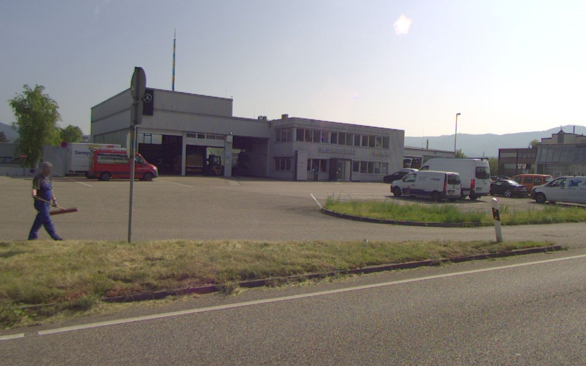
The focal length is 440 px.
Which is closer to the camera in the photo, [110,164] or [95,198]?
[95,198]

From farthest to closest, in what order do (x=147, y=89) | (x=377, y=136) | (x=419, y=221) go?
(x=377, y=136)
(x=147, y=89)
(x=419, y=221)

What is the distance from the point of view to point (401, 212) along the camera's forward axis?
635 inches

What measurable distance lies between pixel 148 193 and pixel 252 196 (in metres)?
5.11

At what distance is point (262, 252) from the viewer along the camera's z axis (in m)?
6.99

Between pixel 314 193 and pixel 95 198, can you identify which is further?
pixel 314 193

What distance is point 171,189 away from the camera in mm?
23831

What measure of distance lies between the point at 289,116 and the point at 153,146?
2753 cm

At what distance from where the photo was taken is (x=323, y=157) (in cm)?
4958

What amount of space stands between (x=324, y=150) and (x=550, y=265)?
42094 millimetres

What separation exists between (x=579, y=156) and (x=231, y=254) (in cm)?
7367

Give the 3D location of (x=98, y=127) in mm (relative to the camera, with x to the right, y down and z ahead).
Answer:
(-24692, -6749, 54787)

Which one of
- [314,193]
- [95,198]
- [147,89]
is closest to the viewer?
[95,198]

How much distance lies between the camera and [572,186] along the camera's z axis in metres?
27.6

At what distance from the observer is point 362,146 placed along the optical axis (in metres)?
53.2

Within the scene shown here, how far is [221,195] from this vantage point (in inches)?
866

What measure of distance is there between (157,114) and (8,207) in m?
31.2

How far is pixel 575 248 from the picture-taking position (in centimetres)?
1029

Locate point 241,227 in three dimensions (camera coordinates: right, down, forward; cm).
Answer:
(-139, 116, 1176)

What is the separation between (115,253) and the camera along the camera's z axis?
21.3ft

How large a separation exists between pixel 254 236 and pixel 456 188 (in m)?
20.5

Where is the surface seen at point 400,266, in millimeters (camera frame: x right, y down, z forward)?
(1860, 1389, 7619)

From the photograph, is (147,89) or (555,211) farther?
(147,89)
